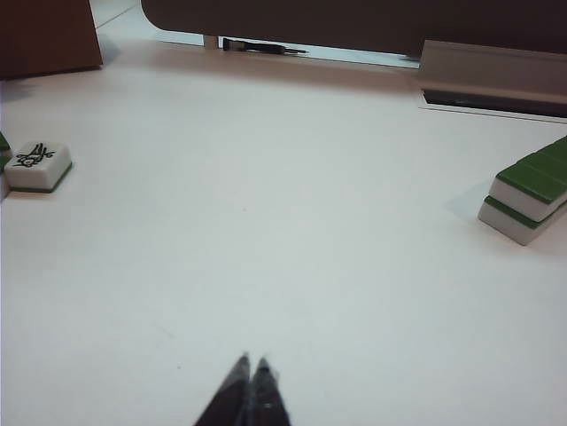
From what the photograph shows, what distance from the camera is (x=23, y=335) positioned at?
0.743ft

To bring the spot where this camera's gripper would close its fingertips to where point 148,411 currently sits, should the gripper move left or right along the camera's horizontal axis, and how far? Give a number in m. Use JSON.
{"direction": "left", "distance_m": 0.061}

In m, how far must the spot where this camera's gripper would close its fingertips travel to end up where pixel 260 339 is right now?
0.145

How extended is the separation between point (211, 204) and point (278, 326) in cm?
13.1

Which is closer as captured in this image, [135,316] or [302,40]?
[135,316]

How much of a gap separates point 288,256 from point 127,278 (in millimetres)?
109

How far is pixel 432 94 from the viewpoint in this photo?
560mm

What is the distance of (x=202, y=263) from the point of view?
279 millimetres

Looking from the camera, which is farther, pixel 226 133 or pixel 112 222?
pixel 226 133

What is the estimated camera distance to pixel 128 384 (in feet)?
0.686

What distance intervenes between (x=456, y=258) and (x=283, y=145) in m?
0.205

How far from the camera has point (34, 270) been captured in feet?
0.867

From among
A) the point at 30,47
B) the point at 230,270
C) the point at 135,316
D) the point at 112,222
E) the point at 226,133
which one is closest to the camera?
the point at 135,316

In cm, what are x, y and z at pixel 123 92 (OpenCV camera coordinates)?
(-20.3, -14.7, 49.1)

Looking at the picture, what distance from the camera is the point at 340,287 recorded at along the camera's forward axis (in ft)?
0.888

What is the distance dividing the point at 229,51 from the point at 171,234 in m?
0.439

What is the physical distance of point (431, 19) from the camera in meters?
0.578

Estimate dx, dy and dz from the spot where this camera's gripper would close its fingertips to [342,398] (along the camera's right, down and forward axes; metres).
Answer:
(0.036, 0.058, 0.117)

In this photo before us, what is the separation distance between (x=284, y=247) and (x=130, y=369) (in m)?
0.129

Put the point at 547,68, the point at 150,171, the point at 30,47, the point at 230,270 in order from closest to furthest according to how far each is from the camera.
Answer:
the point at 230,270
the point at 150,171
the point at 30,47
the point at 547,68

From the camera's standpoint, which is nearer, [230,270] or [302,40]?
[230,270]

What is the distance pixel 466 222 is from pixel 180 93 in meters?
0.363

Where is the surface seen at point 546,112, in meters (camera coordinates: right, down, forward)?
(0.341, -0.136, 0.540)

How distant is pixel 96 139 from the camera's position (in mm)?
400

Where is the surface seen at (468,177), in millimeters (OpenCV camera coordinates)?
(173, -35, 394)

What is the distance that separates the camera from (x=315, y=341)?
237 mm

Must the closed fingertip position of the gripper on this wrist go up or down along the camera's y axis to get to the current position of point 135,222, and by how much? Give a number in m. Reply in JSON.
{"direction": "up", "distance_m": 0.032}
